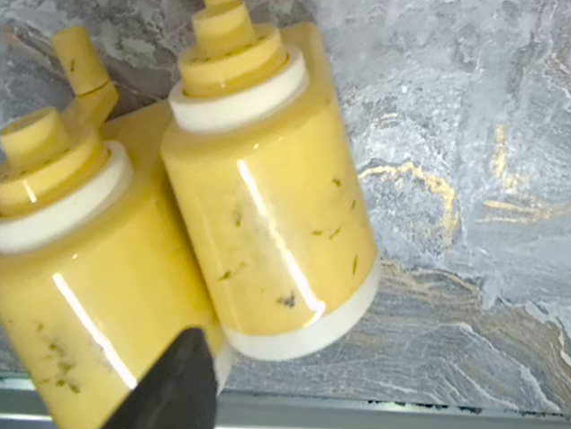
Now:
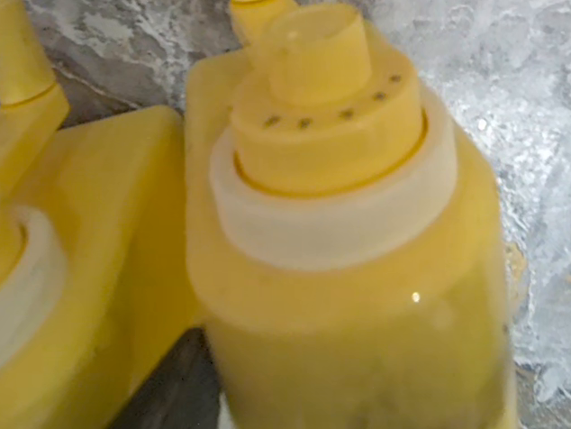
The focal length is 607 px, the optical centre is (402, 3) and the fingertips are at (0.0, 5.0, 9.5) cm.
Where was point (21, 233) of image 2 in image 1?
[107, 151]
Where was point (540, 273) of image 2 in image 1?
[466, 201]
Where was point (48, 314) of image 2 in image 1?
[123, 191]
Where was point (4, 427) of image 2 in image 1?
[105, 238]
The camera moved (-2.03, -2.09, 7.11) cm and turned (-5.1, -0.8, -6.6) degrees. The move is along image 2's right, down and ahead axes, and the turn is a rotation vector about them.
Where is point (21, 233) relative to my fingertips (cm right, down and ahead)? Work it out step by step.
Match in image 1: (107, 151)
Lens distortion: small
With the camera's turn undone = (107, 151) rotated by (5.1, 0.8, 6.6) degrees = (110, 61)
Disparity in y = 61 - 233 = -172 px
Pixels from centre = 61 - 3 = 58 px
Depth = (focal length × move down - pixels from centre × move ahead) / disparity = (607 × (-2.09) - 58 × 7.11) / (-172) = (-1268.63 - 412.38) / (-172) = -1681.01 / (-172) = 9.8 cm
Right of the camera ≈ -6.1 cm
Down from the camera ≈ 3.5 cm
From the fingertips = (right, down, depth) - fingertips = (-6.1, 3.5, 9.8) - (0.0, 5.0, 9.5) = (-6.1, -1.5, 0.3) cm
Between the fingers? no
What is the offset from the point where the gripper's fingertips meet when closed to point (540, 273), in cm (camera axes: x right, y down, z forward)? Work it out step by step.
Match in image 1: (466, 201)
Lens distortion: small
With the camera's turn undone = (466, 201) rotated by (5.1, 0.8, 6.6) degrees = (453, 149)
Disparity in y = 149 - 273 = -124 px
Pixels from centre = 149 - 3 = 146 px
Depth = (focal length × move down - pixels from centre × move ahead) / disparity = (607 × (-2.09) - 146 × 7.11) / (-124) = (-1268.63 - 1038.06) / (-124) = -2306.69 / (-124) = 18.6 cm
Right of the camera ≈ 4.3 cm
Down from the camera ≈ 7.7 cm
From the fingertips = (right, down, depth) - fingertips = (4.3, 7.7, 18.6) - (0.0, 5.0, 9.5) = (4.3, 2.7, 9.1) cm
Between the fingers? no
